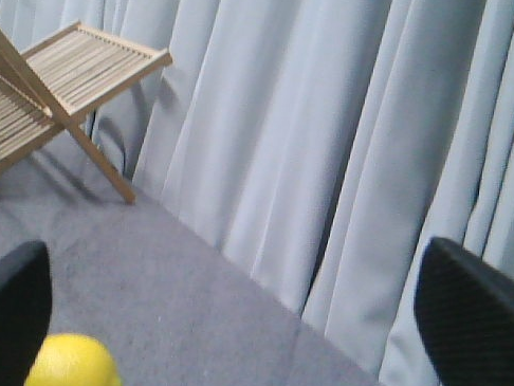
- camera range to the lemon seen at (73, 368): 34.8 centimeters.
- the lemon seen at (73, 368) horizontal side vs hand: Left.
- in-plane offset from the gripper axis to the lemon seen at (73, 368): 11.1 centimeters left, then 19.7 centimeters down.
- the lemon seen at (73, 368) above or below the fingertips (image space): Below.
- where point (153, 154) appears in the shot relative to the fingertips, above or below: Above.
